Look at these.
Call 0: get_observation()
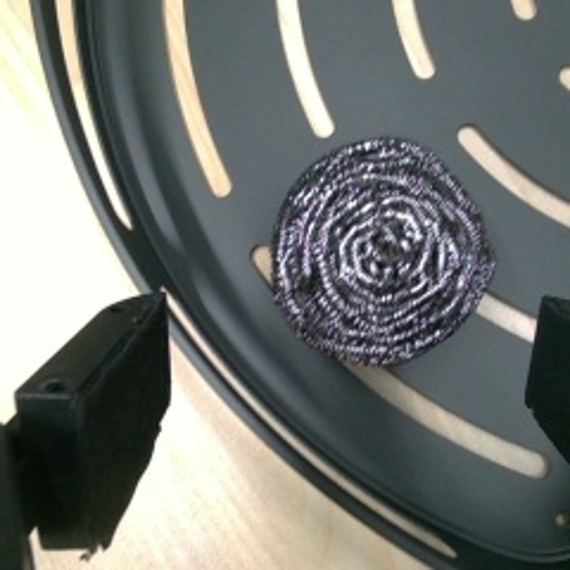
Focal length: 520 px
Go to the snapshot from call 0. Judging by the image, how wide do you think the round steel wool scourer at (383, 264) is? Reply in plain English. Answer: The round steel wool scourer at (383, 264) is roughly 5.8 cm across.
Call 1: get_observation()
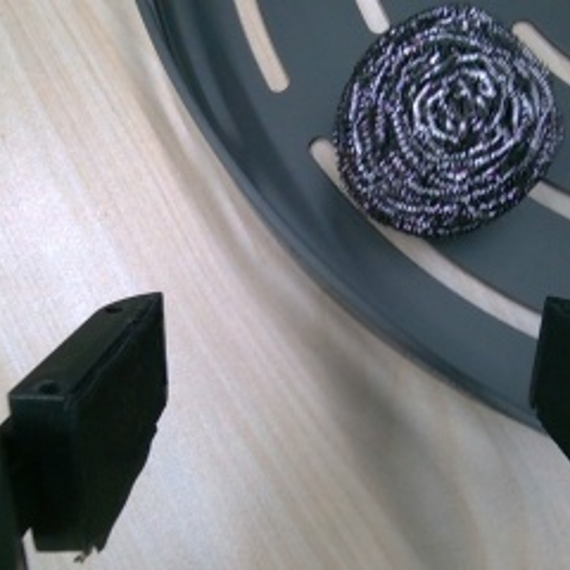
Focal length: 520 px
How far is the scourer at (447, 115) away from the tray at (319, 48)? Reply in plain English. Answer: Measured in 3D, the distance from the scourer at (447, 115) to the tray at (319, 48) is 6.5 cm.
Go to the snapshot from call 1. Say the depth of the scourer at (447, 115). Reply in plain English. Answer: The scourer at (447, 115) has a depth from the camera of 13.2 cm.
